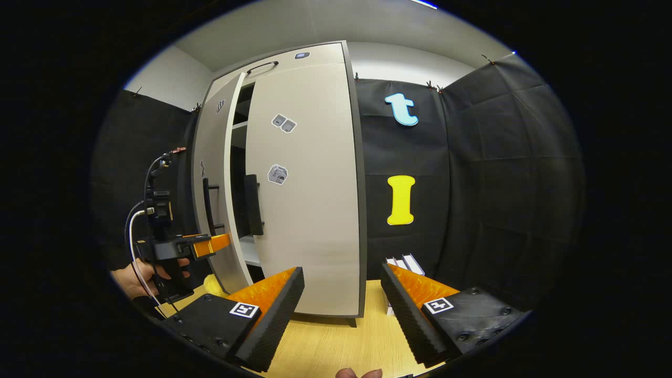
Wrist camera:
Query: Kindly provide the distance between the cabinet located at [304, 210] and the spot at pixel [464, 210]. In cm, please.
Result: 86.8
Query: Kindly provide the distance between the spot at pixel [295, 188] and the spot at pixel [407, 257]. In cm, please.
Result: 48.1
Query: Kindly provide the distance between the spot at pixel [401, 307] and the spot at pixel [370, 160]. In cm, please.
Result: 87.8
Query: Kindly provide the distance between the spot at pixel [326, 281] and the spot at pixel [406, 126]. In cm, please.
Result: 97.1
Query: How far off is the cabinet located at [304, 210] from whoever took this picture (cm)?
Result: 34.5
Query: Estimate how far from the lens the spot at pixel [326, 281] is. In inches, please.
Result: 14.2
